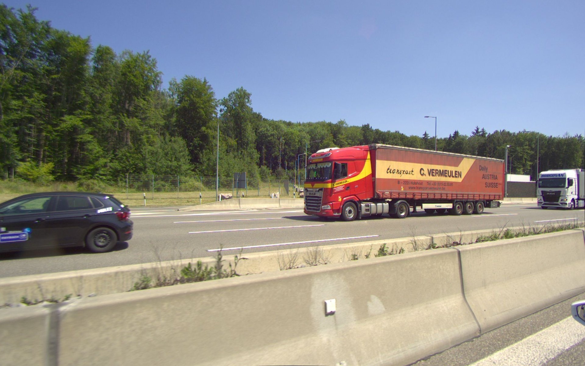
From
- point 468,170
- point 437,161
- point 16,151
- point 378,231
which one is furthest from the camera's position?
point 16,151

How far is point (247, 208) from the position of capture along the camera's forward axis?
21.4 metres

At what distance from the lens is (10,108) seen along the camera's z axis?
3949 centimetres

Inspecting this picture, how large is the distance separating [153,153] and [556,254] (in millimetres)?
48750

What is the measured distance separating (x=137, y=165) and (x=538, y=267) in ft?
146

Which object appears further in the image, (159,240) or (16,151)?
(16,151)

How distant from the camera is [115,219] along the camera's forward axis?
7.37m

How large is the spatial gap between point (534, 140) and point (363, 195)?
5905 cm

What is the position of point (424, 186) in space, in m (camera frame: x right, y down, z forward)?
(8.04, 0.07, 18.62)

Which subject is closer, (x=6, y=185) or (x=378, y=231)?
(x=378, y=231)

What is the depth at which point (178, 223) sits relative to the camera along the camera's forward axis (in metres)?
8.15

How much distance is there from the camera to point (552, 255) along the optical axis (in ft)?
14.7

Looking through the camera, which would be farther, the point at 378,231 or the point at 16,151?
the point at 16,151

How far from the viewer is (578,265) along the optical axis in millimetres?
4764

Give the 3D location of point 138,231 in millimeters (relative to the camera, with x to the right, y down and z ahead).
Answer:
(-3947, 1130, 7568)

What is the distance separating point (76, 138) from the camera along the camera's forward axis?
46.2 metres

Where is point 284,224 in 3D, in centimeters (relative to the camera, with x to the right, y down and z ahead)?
(-44, 159, 1283)

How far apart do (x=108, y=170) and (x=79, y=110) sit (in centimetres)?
1153

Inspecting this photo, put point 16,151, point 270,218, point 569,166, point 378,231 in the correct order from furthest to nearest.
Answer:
point 16,151 > point 569,166 > point 270,218 > point 378,231

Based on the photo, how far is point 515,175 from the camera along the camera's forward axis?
2377 inches

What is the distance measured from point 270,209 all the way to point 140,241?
12755 mm

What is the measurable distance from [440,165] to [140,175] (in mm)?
37389

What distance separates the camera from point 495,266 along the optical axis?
143 inches
